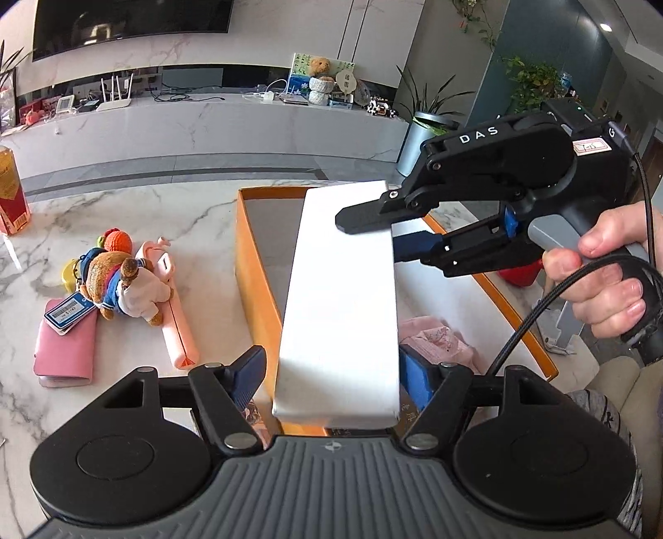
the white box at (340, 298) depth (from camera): 6in.
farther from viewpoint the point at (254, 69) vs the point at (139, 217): The point at (254, 69).
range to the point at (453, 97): 77in.
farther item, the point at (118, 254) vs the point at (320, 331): The point at (118, 254).
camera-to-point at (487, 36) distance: 64in.
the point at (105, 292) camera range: 10in.
